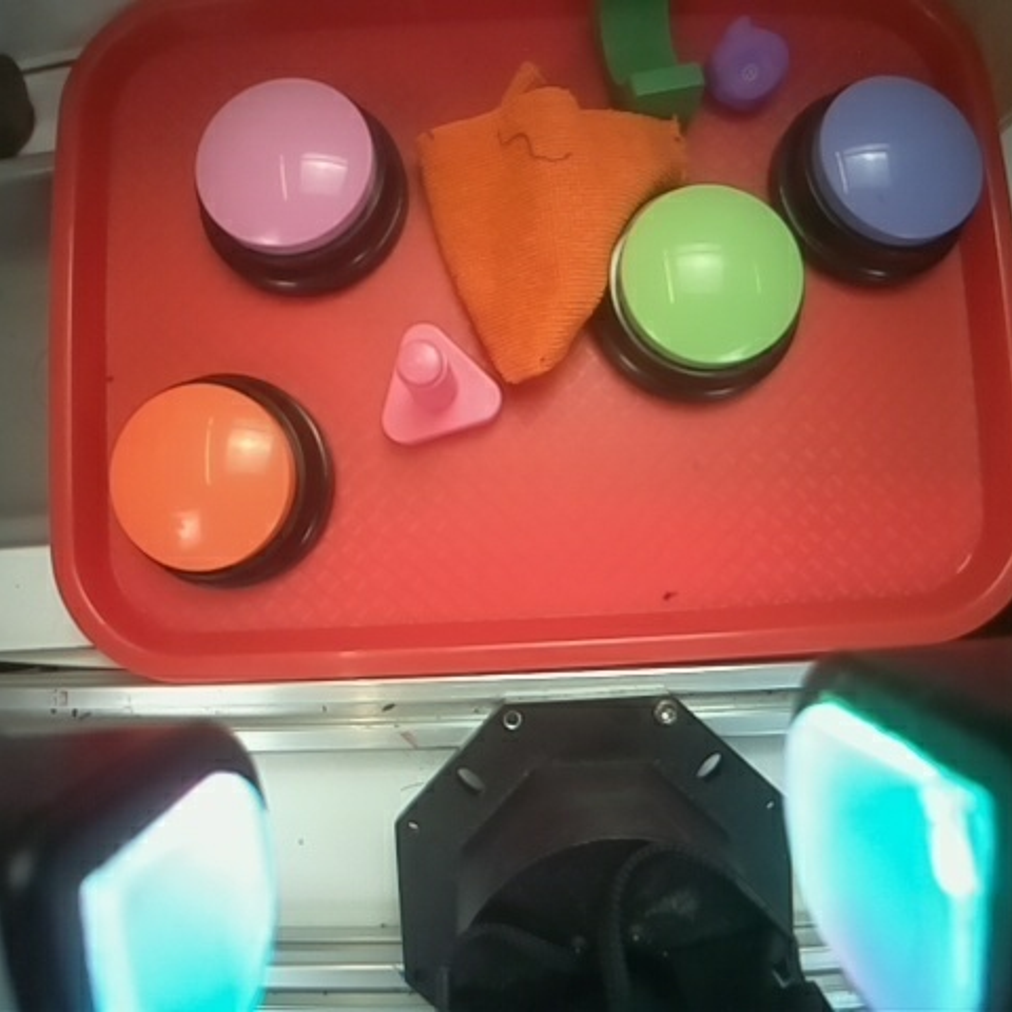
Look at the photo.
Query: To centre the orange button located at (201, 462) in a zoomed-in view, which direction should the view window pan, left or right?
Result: Left.
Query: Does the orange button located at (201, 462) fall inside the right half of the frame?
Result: No.
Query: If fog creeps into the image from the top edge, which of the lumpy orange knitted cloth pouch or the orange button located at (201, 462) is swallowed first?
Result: The lumpy orange knitted cloth pouch.
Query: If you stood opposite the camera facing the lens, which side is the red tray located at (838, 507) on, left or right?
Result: Left.
